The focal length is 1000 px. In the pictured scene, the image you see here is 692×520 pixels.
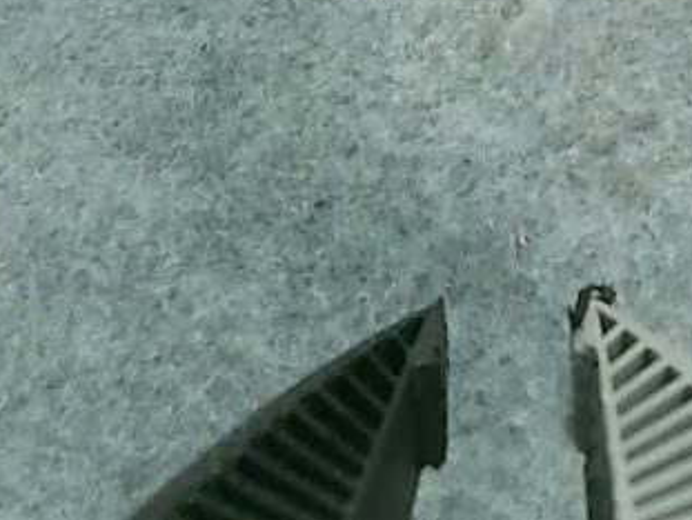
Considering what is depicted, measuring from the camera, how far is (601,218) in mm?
165

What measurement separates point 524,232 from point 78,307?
0.084 meters

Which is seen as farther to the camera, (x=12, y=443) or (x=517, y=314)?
(x=12, y=443)

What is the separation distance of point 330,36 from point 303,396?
9.7cm

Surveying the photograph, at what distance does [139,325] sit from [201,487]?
0.313ft

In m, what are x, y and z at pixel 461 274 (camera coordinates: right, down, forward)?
(0.020, 0.003, 0.172)

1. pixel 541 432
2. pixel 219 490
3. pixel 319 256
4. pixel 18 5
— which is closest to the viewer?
pixel 219 490

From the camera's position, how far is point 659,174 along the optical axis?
0.536 ft

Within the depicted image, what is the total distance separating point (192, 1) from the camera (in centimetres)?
20.4

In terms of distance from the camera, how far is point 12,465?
0.631 feet

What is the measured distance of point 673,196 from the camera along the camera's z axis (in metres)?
0.162

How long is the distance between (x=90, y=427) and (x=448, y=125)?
0.083m

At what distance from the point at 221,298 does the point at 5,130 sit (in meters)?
0.062

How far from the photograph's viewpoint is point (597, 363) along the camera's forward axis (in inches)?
4.57

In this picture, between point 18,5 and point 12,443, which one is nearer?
point 12,443

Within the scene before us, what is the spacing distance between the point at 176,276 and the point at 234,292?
1.2 cm

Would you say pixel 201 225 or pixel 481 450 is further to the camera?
pixel 201 225

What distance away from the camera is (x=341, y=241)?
0.594ft

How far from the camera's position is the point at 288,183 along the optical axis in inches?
7.38

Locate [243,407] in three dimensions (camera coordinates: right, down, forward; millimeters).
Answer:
(-17, 25, 180)

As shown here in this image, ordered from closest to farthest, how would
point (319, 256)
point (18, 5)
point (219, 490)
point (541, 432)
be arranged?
point (219, 490) < point (541, 432) < point (319, 256) < point (18, 5)

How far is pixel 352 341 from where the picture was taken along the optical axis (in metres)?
0.176

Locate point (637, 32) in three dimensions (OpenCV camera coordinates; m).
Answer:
(0.051, -0.040, 0.171)
